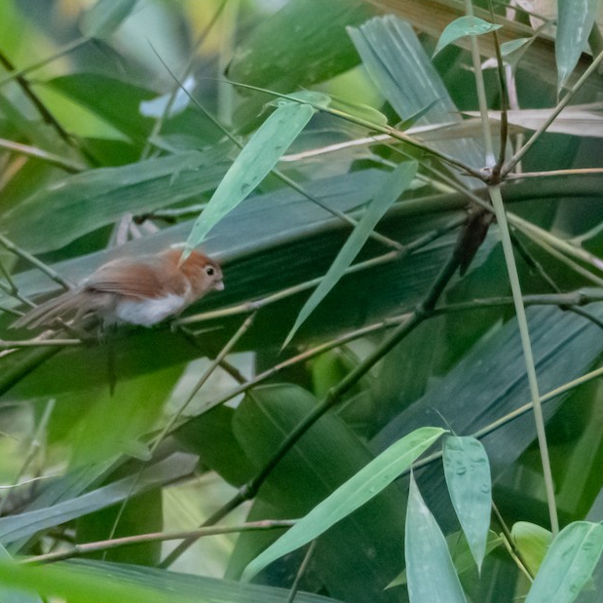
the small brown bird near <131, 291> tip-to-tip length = 10.3 centimetres
